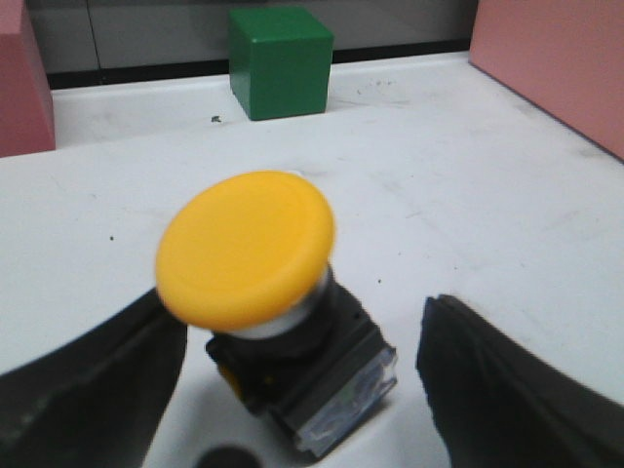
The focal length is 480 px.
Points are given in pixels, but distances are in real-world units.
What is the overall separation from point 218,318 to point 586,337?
0.15 meters

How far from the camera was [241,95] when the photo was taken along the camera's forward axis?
0.29 m

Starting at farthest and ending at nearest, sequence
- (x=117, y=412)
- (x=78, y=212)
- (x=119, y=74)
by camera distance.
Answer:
(x=119, y=74), (x=78, y=212), (x=117, y=412)

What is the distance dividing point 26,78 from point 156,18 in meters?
0.10

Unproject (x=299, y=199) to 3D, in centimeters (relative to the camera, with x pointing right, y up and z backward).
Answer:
(-0.3, 0.3, -10.3)

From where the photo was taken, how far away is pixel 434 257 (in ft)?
0.67

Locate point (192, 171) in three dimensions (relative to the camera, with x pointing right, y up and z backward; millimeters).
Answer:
(-59, 20, -237)

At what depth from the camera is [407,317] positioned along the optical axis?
0.581 feet

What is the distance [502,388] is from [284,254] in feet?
0.15

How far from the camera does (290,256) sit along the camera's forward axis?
0.09 metres

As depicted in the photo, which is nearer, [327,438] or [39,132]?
[327,438]

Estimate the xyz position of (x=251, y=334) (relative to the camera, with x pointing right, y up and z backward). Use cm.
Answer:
(-1.3, -2.6, -10.0)

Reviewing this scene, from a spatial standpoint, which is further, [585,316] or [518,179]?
[518,179]

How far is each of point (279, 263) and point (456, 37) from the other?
0.36 meters

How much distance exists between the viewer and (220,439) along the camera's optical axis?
13.8cm

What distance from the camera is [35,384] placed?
0.07 metres

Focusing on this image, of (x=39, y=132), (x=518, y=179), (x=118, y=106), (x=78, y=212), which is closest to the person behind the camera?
(x=78, y=212)

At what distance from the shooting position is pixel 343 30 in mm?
345

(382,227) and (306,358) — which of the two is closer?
(306,358)

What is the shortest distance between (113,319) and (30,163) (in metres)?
0.17

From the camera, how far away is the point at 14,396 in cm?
6.8

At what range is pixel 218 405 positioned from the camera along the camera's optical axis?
0.14 m
